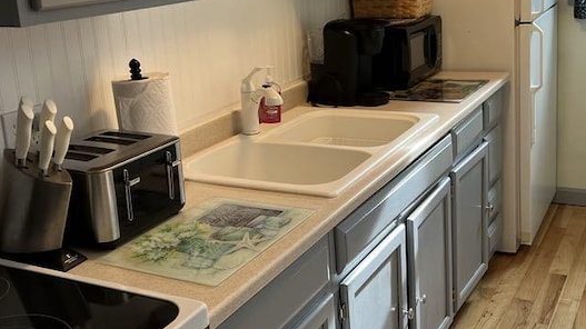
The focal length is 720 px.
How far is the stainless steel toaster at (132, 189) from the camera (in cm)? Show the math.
Edge pixels: (71, 189), (184, 189)
Physical size across the line of sight ≈ 24.6 cm
Apparent size = 184 − 71 = 113 px
Depth = focal length × physical size / apparent size = 720 × 24.6 / 113 = 156.7 cm
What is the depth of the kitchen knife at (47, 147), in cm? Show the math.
Edge pixels: (50, 119), (42, 172)
Physical size across the line of sight ≈ 10.6 cm
Apparent size = √((50 − 42)² + (172 − 119)²) = 54 px
Depth = focal length × physical size / apparent size = 720 × 10.6 / 54 = 141.3 cm
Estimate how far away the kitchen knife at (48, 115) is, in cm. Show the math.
Edge pixels: (45, 100), (41, 127)
Physical size across the line of sight ≈ 5.6 cm
Apparent size = √((45 − 41)² + (127 − 100)²) = 27 px
Depth = focal length × physical size / apparent size = 720 × 5.6 / 27 = 149.3 cm
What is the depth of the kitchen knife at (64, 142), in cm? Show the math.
Edge pixels: (68, 116), (55, 167)
Physical size across the line of sight ≈ 10.6 cm
Apparent size = √((68 − 55)² + (167 − 116)²) = 53 px
Depth = focal length × physical size / apparent size = 720 × 10.6 / 53 = 144.0 cm
